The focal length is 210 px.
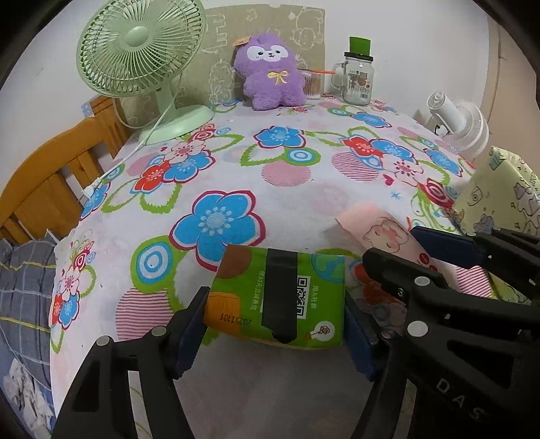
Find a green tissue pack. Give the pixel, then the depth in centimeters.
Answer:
[280, 297], 10.4 centimeters

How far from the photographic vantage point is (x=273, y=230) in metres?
0.17

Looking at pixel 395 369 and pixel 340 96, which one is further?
pixel 340 96

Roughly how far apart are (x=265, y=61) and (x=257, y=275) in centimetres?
43.4

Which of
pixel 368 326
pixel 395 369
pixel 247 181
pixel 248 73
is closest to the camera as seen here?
pixel 395 369

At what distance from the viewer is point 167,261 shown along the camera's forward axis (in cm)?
15.6

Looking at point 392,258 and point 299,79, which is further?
point 299,79

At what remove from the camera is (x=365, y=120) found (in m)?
0.33

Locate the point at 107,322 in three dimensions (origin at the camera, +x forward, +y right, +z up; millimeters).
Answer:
(119, -136, -71)

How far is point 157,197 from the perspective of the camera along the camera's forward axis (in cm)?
21.2

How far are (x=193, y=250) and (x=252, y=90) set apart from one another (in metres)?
0.36

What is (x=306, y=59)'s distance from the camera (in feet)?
1.33

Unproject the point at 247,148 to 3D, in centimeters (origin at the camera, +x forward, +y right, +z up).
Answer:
(26.5, -3.4, 12.0)

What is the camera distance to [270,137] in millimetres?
284

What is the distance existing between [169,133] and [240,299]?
1.167 ft

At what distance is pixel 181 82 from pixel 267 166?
400 mm

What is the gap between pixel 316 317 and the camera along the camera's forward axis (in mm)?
96

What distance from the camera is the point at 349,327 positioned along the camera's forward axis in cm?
8.8

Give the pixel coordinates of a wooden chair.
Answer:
(51, 182)

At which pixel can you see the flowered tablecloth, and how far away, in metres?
(287,196), 0.197 metres
